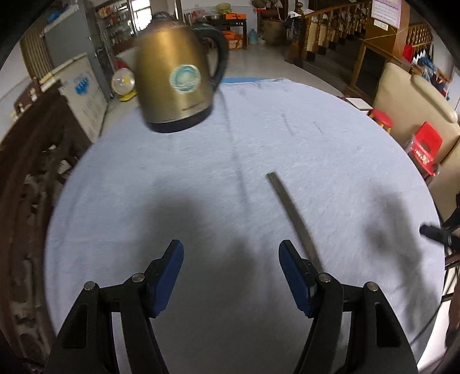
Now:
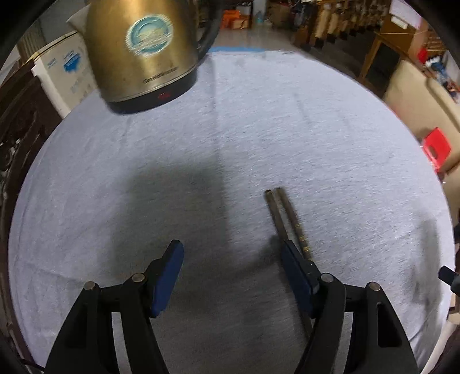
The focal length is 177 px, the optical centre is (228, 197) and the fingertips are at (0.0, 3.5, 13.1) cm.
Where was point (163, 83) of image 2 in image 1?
[194, 112]
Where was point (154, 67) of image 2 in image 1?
[188, 101]
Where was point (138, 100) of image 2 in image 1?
[176, 123]
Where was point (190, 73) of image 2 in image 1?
[210, 105]
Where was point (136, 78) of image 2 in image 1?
[175, 108]
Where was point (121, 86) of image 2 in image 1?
[163, 112]
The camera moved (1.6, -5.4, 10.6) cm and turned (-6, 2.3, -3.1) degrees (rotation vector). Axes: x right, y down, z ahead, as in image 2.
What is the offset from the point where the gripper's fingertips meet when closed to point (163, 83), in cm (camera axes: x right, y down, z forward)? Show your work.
In image 1: (194, 112)
Lens distortion: too large to triangulate
Depth ≈ 19.0 cm
Right of the camera ≈ -8.8 cm
Down from the camera ≈ -15.3 cm
From the fingertips = (right, down, depth) − fingertips = (-8.8, -15.3, 19.0) − (0.0, 3.5, 13.1) = (-8.8, -18.8, 5.9) cm
Between the fingers? no
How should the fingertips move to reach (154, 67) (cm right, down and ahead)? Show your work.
In image 1: (188, 101)
Lens distortion: too large to triangulate
Depth ≈ 17.0 cm
Right of the camera ≈ -9.7 cm
Down from the camera ≈ -17.0 cm
From the fingertips = (right, down, depth) − fingertips = (-9.7, -17.0, 17.0) − (0.0, 3.5, 13.1) = (-9.7, -20.5, 3.9) cm
Between the fingers? no
